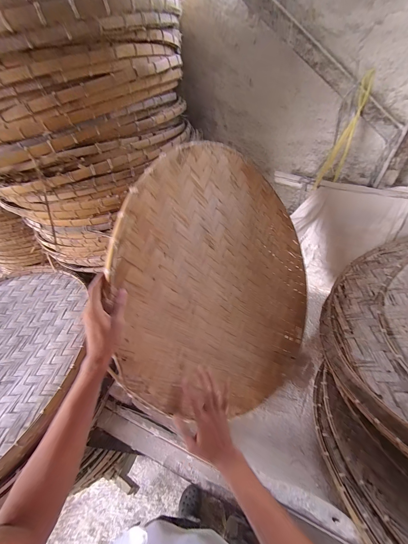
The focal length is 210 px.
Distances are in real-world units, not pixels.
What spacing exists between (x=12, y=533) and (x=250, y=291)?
0.63 metres

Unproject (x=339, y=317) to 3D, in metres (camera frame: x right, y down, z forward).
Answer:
(0.432, 0.146, 0.681)

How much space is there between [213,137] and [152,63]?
547 millimetres

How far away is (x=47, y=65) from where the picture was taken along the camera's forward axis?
1.374 feet

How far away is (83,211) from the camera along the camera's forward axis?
65.1 cm

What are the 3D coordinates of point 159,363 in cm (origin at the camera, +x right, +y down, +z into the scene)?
(-9.7, 19.8, 46.4)

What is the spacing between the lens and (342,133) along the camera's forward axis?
2.569 ft

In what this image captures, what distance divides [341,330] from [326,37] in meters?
0.94

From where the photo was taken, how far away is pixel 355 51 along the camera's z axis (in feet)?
2.27

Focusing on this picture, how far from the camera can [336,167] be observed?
885 mm

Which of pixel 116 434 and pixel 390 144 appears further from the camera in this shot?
pixel 390 144

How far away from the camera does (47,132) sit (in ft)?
1.61

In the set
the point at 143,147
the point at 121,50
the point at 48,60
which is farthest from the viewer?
the point at 143,147

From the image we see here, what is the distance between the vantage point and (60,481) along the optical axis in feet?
1.01

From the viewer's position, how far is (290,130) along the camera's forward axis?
0.91 m

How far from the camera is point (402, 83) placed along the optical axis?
2.284 ft

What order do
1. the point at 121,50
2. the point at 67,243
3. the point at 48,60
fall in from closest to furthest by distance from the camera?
the point at 48,60 < the point at 121,50 < the point at 67,243

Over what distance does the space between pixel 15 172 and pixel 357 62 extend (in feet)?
3.47

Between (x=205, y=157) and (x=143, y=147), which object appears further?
(x=143, y=147)

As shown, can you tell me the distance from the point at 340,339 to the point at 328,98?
2.821ft

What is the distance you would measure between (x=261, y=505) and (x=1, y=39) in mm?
913

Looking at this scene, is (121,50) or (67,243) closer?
(121,50)

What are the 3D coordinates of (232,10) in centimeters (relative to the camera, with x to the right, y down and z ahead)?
(9.6, -89.9, 73.5)
